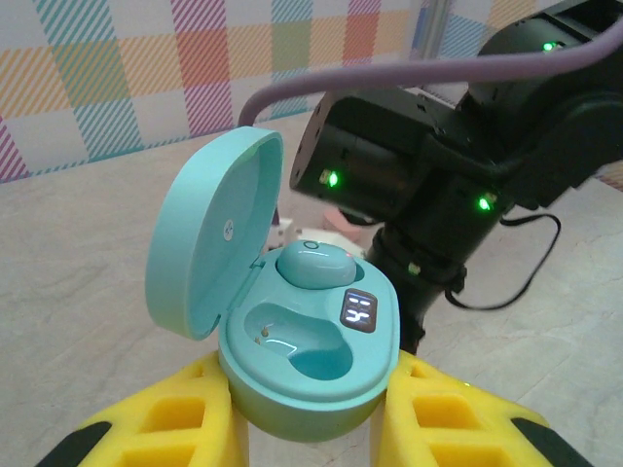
Do you think point (329, 300) or point (116, 334) is closer to the camera?
Point (329, 300) is closer.

Depth reading at point (286, 24)?
It's roughly 694 millimeters from the lens.

Checking: how far is point (19, 233) from my camera right now?
It's roughly 478 millimeters from the lens.

quick check: point (520, 413) or point (54, 442) closer to cam?
Point (520, 413) is closer.

